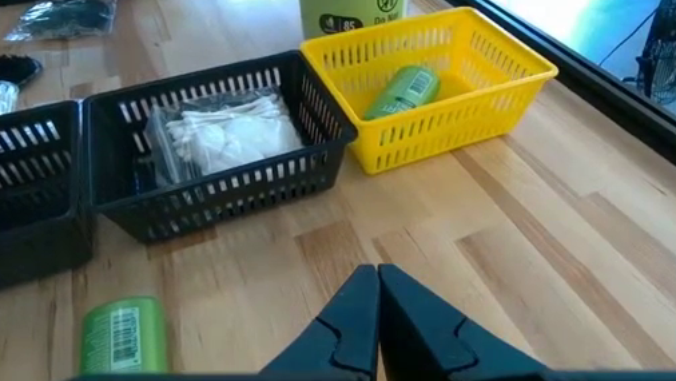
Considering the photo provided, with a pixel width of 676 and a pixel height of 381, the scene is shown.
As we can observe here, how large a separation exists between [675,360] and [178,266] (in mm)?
274

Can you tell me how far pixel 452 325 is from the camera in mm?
71

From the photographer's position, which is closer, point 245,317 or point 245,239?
point 245,317

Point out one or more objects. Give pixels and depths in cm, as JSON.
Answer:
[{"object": "green bottle", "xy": [406, 91], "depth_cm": 33.3}]

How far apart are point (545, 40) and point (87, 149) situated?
0.392m

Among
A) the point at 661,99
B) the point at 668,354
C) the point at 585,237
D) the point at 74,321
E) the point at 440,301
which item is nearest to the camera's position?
the point at 440,301

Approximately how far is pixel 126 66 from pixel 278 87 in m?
0.191

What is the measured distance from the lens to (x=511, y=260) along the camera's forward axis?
0.849 feet

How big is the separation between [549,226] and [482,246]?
48 mm

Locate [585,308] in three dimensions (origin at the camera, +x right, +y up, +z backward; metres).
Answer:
(0.136, -0.065, -0.235)

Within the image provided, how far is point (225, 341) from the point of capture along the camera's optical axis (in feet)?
0.747

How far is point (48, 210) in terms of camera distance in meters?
0.291

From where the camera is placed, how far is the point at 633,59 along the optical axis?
6.666 ft

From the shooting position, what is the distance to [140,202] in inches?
9.04

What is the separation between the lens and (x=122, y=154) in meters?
0.307

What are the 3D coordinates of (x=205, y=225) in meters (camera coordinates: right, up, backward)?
(-0.084, -0.022, -0.275)

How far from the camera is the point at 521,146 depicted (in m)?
0.329

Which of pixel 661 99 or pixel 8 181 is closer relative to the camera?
pixel 8 181
